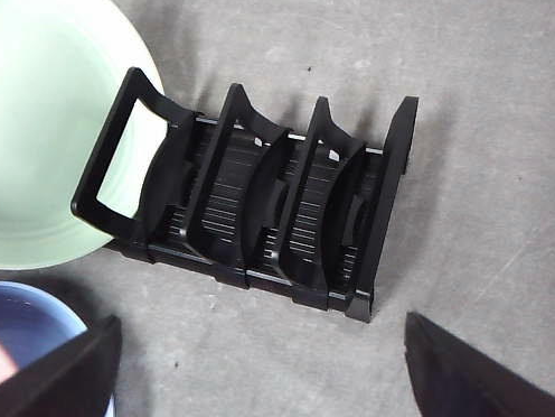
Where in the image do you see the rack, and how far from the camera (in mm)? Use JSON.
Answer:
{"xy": [266, 205], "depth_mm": 345}

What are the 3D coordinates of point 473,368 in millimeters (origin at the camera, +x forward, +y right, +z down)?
(93, 35, 29)

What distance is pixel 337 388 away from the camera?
1.020 ft

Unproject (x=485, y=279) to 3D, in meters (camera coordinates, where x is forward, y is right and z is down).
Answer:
(0.319, 0.129, 0.044)

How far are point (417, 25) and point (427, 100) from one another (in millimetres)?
67

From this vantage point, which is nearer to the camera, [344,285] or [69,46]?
[344,285]

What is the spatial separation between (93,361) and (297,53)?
339 mm

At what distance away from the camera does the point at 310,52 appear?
0.399m

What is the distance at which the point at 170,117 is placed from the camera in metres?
0.358

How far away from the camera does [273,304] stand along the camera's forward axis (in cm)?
33.5

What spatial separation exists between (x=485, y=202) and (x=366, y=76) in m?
0.127

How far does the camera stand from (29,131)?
1.091 ft

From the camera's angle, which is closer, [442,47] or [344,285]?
[344,285]

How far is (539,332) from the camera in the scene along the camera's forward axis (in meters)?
0.304

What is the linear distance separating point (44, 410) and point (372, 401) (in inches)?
9.97

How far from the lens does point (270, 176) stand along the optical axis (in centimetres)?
34.7

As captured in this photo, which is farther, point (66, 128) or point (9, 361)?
point (66, 128)

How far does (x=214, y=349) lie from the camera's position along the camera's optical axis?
0.331 m
